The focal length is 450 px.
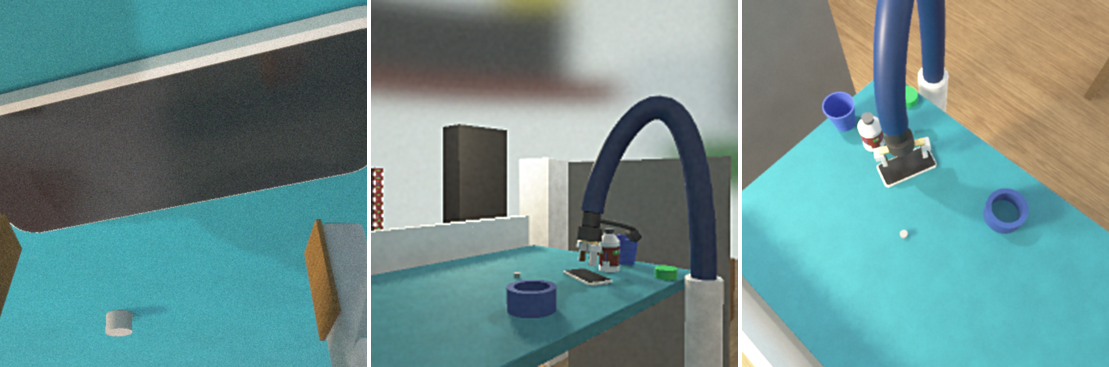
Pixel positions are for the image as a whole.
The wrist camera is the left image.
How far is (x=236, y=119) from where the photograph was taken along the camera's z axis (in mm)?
142

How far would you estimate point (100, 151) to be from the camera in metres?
0.152

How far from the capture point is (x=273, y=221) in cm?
21.6

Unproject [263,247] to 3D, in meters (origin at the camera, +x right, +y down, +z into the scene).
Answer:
(0.043, 0.034, 0.239)

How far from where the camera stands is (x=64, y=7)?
11.6 centimetres

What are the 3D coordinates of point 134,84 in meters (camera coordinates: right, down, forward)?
(-0.014, -0.028, 0.128)

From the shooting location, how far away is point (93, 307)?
298 millimetres

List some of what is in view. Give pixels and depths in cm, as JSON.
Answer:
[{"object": "cap", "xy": [118, 323], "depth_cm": 29.9}, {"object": "phone", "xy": [175, 125], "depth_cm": 14.3}]

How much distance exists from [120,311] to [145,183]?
163mm

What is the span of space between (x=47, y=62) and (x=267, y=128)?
0.231 ft

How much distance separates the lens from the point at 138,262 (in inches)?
9.61

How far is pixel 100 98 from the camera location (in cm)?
13.2

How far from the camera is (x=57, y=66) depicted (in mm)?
131

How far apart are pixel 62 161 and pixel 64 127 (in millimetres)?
18
